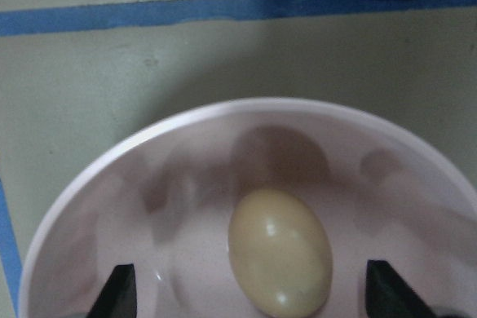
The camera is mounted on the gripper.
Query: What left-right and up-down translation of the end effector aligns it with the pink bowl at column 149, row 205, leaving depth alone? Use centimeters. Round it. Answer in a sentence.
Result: Depth aside, aligning with the pink bowl needs a move of 4 centimetres to the left and 3 centimetres up.
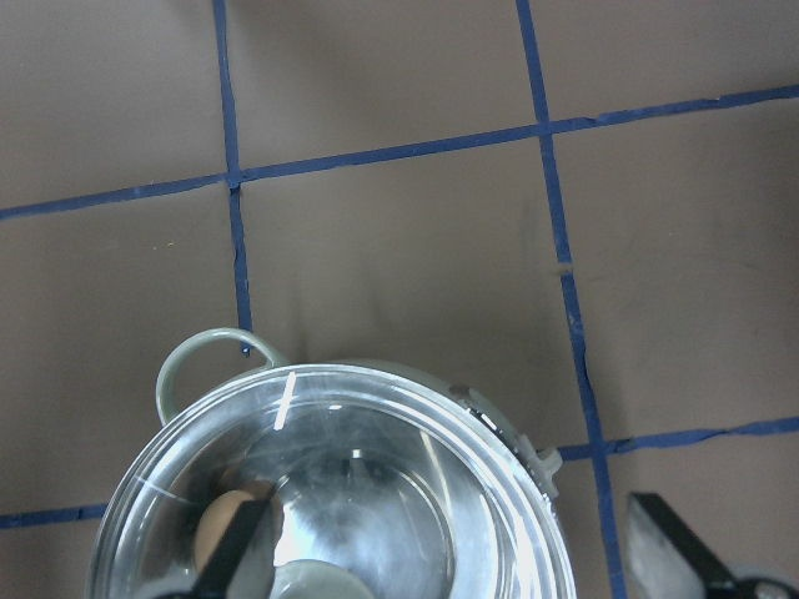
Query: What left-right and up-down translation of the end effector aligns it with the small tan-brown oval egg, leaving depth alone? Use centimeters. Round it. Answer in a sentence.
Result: Depth aside, aligning with the small tan-brown oval egg needs a move of 12 centimetres to the left and 9 centimetres down.
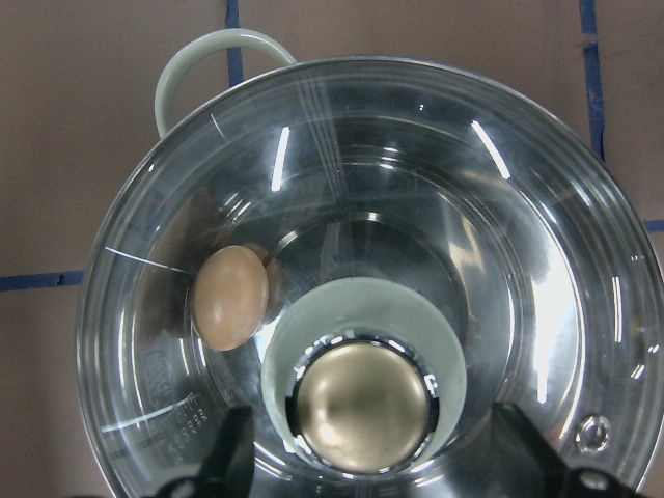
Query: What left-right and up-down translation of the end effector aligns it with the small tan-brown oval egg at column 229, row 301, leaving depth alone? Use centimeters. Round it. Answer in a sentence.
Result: Depth aside, aligning with the small tan-brown oval egg at column 229, row 301 needs a move of 7 centimetres to the left and 2 centimetres up.
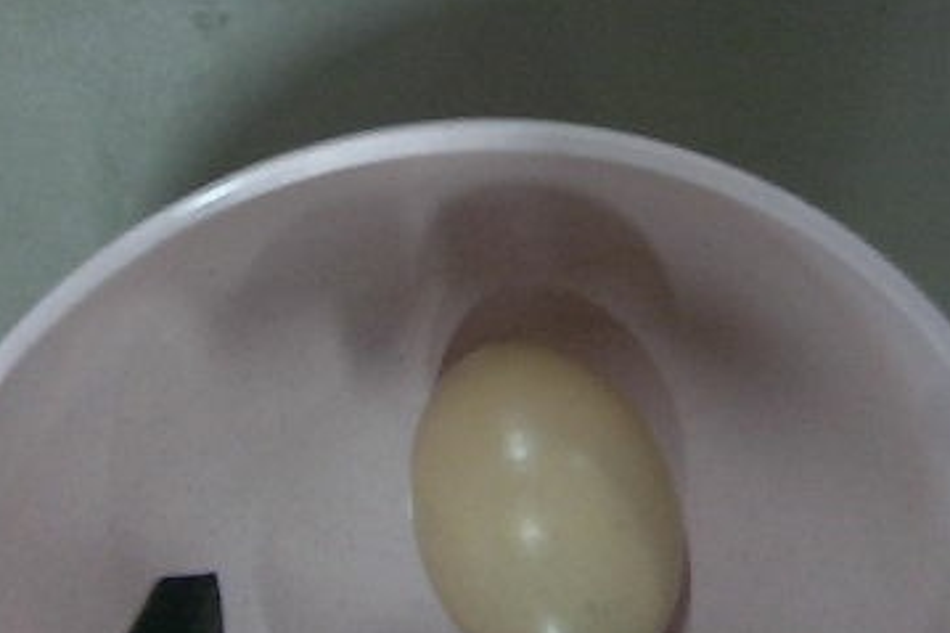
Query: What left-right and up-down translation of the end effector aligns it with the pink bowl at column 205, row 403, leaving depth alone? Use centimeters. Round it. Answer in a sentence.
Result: Depth aside, aligning with the pink bowl needs a move of 6 centimetres to the left and 1 centimetre up.
